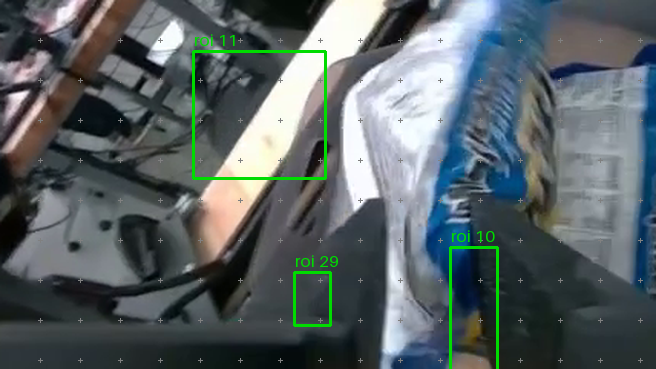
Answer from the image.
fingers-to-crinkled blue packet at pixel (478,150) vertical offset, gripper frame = up by 0.5 inches
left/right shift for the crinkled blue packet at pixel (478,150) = right by 0.5 inches
